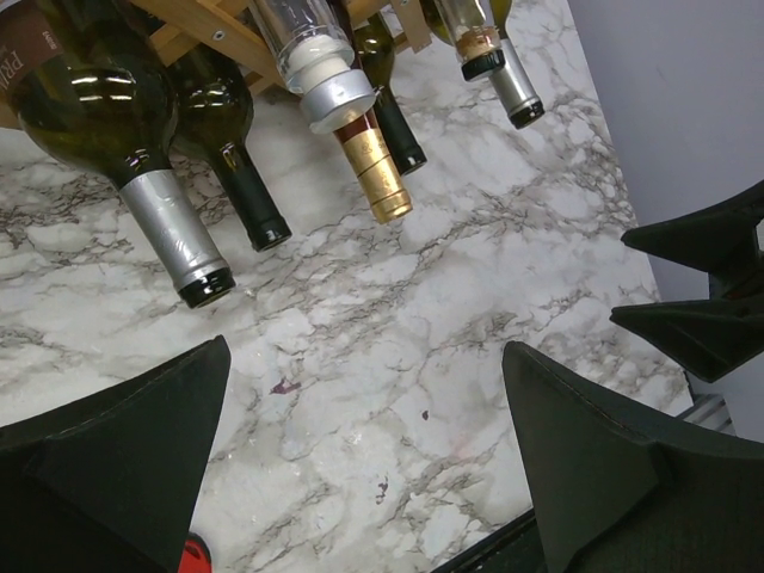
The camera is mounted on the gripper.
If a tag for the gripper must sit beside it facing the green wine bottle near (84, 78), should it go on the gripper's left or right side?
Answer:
Left.
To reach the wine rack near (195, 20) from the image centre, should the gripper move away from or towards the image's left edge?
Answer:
Towards.
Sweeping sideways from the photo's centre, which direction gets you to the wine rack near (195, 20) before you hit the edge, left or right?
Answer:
Left.
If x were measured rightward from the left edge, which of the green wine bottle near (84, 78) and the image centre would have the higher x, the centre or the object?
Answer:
The centre.
